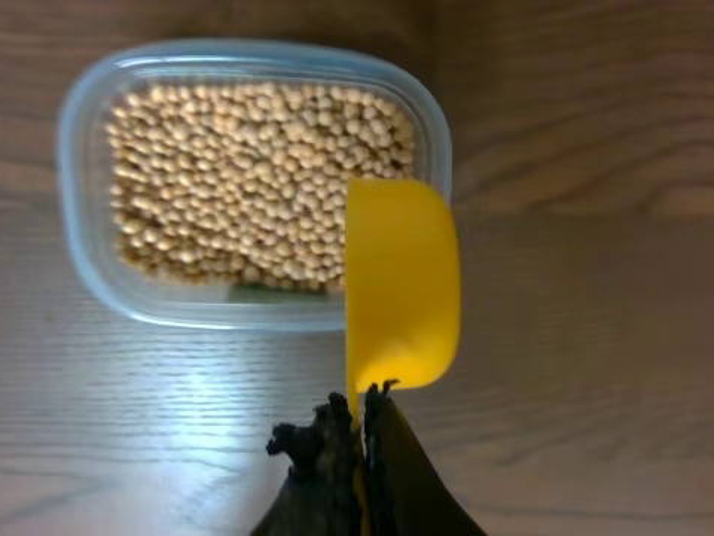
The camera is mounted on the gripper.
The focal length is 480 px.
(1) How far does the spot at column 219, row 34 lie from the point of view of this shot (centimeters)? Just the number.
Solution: 24.7
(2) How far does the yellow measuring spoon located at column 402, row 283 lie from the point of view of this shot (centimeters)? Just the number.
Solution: 10.3
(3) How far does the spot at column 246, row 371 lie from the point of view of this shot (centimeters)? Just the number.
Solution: 30.0
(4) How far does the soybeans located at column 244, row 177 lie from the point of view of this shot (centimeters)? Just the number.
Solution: 22.2
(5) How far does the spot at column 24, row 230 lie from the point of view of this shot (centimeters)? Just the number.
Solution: 26.1
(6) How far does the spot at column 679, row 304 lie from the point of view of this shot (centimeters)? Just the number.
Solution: 32.2
